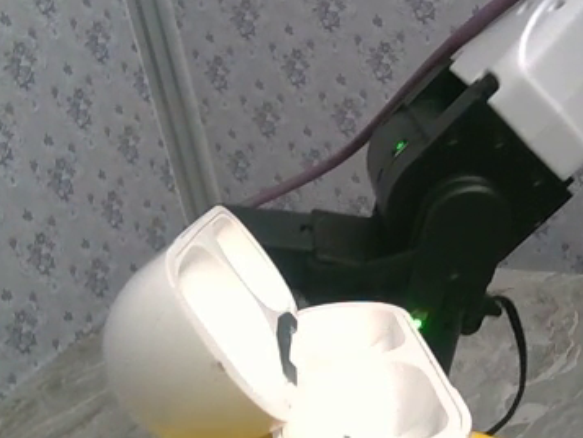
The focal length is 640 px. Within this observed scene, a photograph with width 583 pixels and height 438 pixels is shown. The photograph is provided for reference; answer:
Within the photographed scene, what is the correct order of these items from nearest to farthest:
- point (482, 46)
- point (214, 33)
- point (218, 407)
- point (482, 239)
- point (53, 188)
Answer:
point (218, 407) < point (482, 239) < point (482, 46) < point (53, 188) < point (214, 33)

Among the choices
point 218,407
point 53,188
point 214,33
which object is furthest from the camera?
point 214,33

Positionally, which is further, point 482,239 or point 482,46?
point 482,46

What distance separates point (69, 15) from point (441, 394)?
792 mm

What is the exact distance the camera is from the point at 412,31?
2.350 feet

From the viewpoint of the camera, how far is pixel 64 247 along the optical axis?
771mm

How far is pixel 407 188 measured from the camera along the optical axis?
0.788ft

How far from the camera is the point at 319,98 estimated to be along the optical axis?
31.88 inches

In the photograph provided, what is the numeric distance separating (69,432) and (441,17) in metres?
0.561

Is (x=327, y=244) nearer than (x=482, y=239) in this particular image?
No

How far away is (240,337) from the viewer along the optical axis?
0.069 meters

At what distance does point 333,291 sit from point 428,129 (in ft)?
0.252

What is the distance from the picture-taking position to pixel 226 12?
819mm

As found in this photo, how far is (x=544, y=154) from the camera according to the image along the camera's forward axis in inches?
9.26

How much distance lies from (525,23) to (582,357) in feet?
1.331

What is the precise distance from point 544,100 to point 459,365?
15.36 inches

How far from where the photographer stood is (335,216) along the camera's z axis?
0.299 m

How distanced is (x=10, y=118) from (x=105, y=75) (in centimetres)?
14.6

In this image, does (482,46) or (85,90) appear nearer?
(482,46)

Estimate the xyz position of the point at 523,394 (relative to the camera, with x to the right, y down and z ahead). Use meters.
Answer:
(0.195, 0.148, 0.518)

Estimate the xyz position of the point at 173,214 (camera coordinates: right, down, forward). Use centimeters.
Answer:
(-16.3, -0.5, 93.1)

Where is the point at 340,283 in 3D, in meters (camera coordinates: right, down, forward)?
(0.020, 0.026, 0.262)

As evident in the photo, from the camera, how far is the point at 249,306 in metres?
0.080
